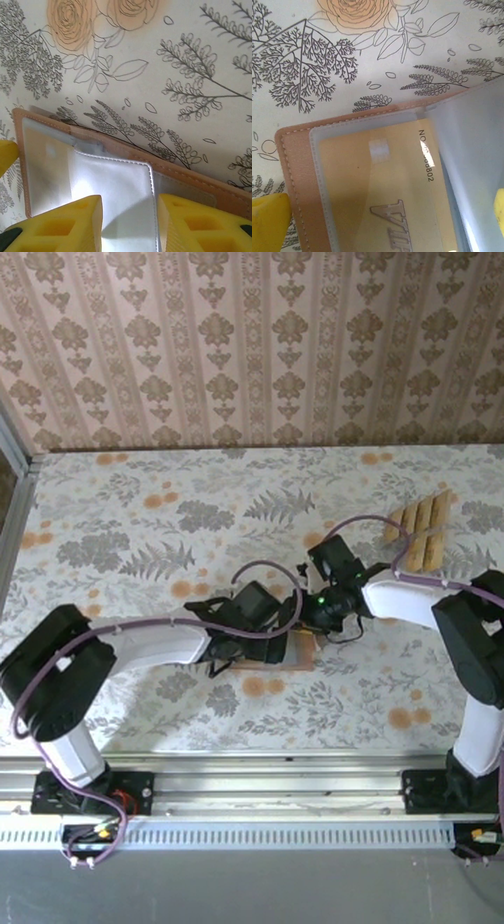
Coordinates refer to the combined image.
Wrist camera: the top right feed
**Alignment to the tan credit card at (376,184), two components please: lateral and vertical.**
left: 0.3 inches; up: 0.2 inches

